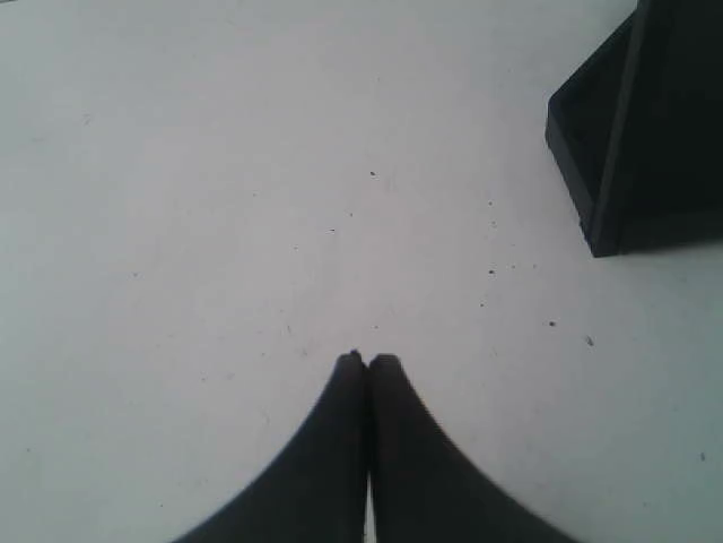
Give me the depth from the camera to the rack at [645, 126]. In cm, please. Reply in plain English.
Seen from the camera, the rack at [645, 126] lies at a depth of 24.5 cm.
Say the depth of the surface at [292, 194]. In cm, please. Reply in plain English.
The surface at [292, 194] is at a depth of 35.5 cm.
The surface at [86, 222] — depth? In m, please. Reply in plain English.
The distance from the camera to the surface at [86, 222] is 0.369 m.
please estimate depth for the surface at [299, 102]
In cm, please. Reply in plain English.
The surface at [299, 102] sits 42.3 cm from the camera.
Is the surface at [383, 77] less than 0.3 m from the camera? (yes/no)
No
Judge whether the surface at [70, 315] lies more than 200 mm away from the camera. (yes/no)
Yes
